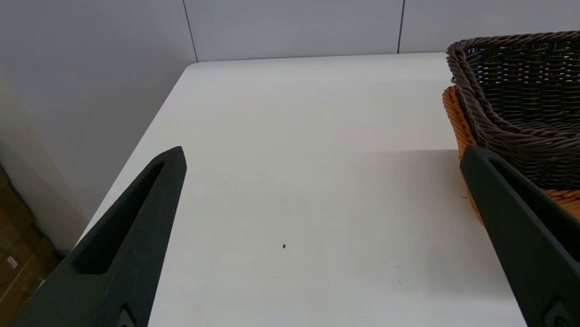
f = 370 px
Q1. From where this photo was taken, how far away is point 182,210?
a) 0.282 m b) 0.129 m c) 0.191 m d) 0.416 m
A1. d) 0.416 m

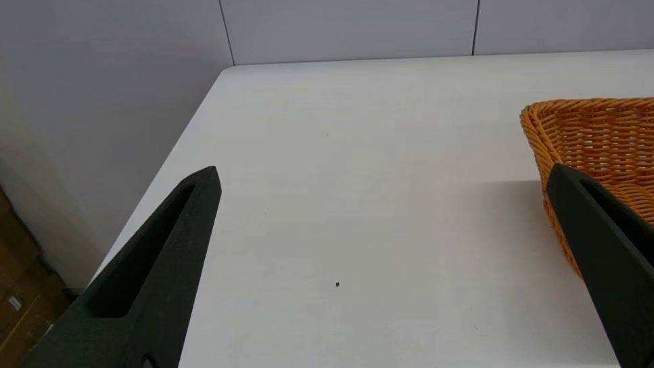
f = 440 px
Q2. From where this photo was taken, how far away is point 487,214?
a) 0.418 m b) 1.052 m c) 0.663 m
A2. a) 0.418 m

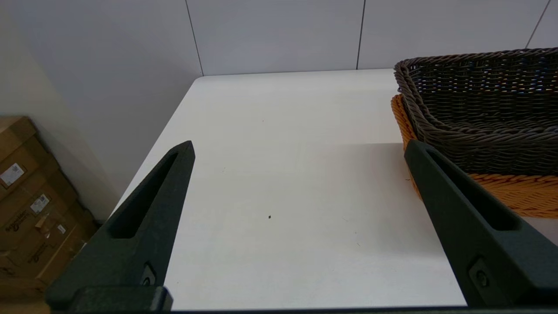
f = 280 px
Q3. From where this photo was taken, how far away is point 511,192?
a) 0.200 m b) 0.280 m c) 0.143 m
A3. b) 0.280 m

